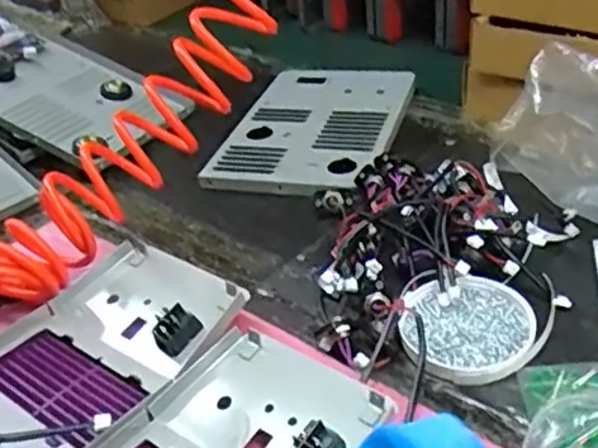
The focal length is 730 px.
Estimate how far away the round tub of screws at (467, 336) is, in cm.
53.3
